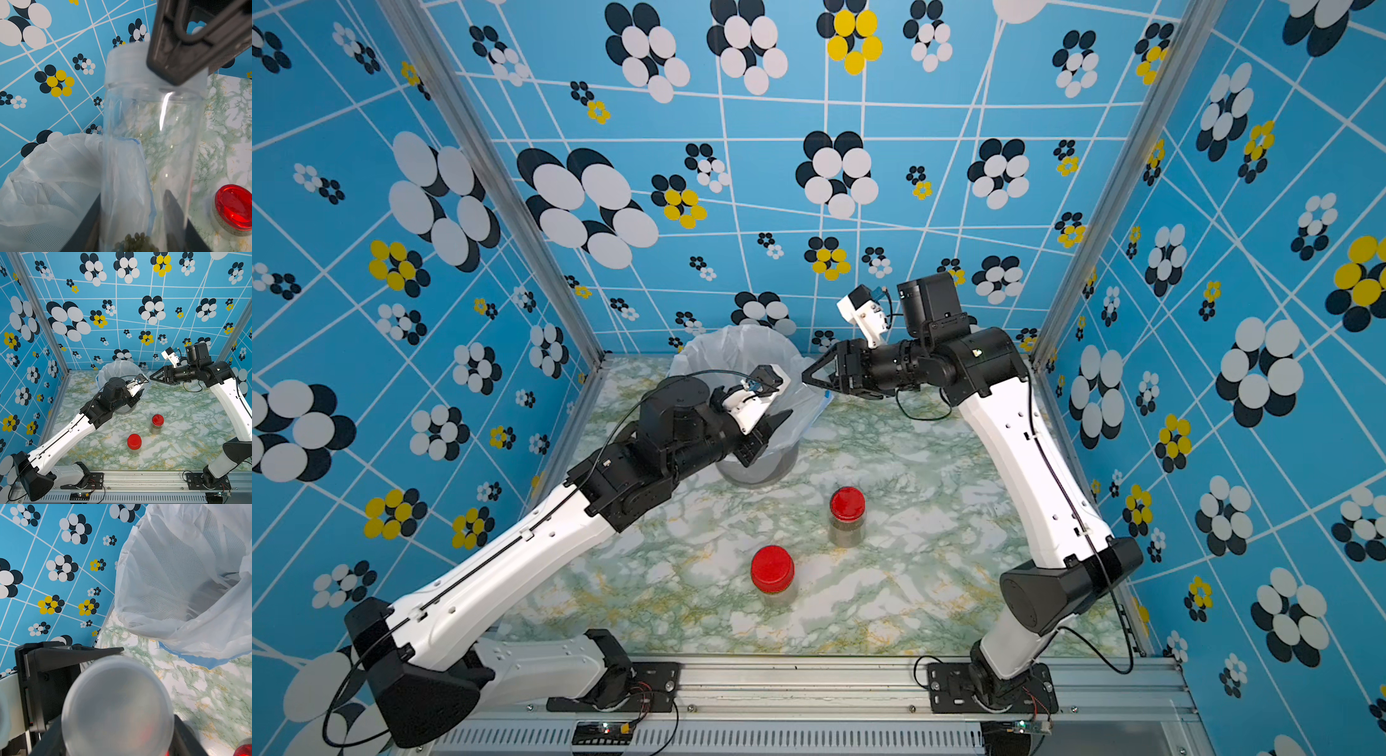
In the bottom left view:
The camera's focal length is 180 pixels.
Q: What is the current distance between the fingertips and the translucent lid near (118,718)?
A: Something like 1.3 cm.
